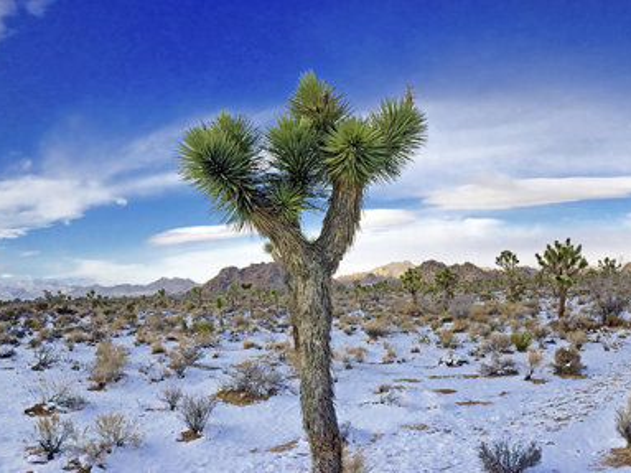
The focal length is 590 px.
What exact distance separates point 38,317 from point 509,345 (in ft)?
84.1

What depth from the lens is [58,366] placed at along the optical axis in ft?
59.8

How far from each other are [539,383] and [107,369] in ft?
36.8

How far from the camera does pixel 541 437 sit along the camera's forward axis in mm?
10149

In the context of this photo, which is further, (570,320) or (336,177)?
(570,320)

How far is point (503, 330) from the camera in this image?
77.9 ft

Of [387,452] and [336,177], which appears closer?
[336,177]

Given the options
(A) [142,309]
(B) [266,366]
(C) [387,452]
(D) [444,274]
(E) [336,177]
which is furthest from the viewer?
(A) [142,309]

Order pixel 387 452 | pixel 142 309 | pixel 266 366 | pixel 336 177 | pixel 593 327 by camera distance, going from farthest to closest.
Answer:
pixel 142 309 → pixel 593 327 → pixel 266 366 → pixel 387 452 → pixel 336 177

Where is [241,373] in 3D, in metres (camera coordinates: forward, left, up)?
(15.58, 1.82, -3.50)

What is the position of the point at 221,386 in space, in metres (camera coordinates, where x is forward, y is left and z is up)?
(15.08, 2.24, -3.70)

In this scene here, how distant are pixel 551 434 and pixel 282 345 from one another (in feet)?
41.2

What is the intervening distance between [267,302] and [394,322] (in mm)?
19033

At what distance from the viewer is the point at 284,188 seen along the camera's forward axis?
26.9ft

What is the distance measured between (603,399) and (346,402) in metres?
5.82

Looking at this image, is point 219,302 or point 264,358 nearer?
point 264,358

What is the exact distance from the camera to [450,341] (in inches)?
836

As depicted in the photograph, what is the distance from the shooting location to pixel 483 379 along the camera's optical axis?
15917 mm

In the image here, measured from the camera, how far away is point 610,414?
1084cm

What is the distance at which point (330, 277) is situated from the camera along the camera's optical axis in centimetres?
836

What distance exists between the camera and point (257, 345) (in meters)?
22.3

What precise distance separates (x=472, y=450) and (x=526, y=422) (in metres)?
2.06

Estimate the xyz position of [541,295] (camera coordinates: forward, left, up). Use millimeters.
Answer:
(40715, -16305, -4285)
